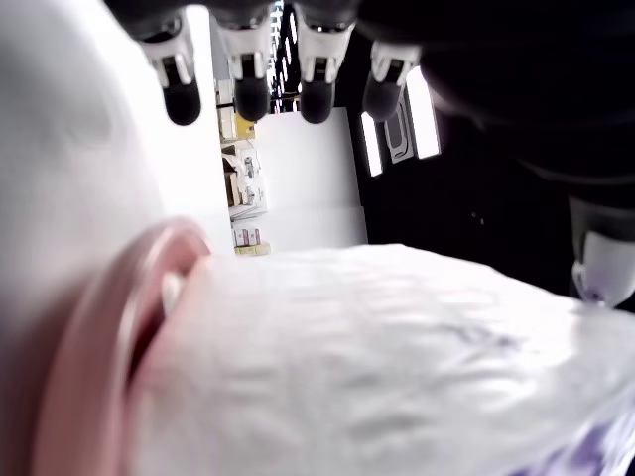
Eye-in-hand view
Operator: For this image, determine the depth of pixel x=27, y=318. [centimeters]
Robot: 4.2 centimeters
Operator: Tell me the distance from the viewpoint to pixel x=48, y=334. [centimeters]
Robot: 4.7 centimeters
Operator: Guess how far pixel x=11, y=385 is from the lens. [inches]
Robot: 1.4 inches
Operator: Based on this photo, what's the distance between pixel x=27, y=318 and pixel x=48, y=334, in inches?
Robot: 0.2 inches
